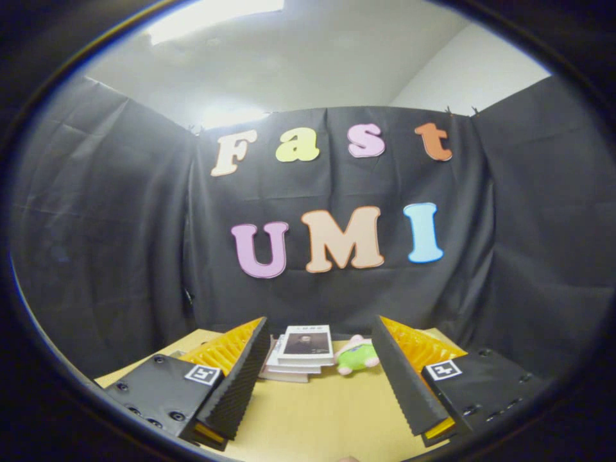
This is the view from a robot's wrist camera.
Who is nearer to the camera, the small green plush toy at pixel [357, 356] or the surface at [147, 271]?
The small green plush toy at pixel [357, 356]
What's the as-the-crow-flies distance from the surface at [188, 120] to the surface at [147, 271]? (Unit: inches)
Approx. 60.6 in
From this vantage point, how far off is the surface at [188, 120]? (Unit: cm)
Approx. 142.4 cm
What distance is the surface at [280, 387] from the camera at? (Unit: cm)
Approx. 44.5 cm
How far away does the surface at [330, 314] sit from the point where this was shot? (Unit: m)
Approx. 0.932 m
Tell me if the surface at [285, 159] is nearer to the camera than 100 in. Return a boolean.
True
